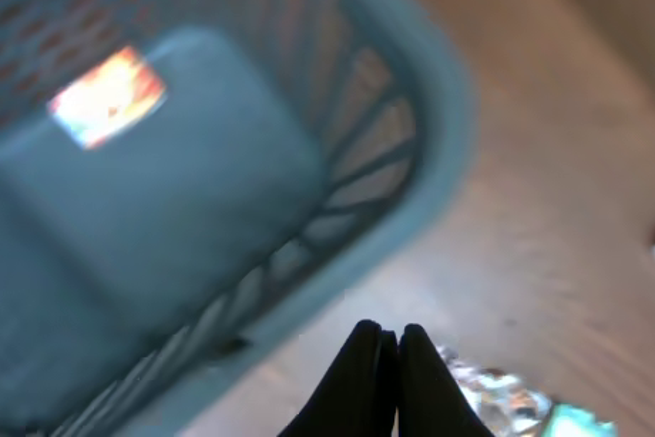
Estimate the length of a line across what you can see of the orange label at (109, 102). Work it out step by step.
True size ≈ 5.8 cm
Edges: (88, 72), (127, 128)
Size in the image = √((127 - 88)² + (128 - 72)²) = 68 px
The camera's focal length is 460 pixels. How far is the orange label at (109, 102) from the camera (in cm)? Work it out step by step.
Distance from the camera = focal length × true size / size in the image = 460 × 5.8 / 68 = 39.2 cm
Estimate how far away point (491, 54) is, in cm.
54.4
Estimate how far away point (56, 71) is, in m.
0.38
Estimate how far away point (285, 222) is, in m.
0.44
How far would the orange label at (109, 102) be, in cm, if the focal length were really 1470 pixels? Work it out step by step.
Distance from the camera = focal length × true size / size in the image = 1470 × 5.8 / 68 = 125.4 cm
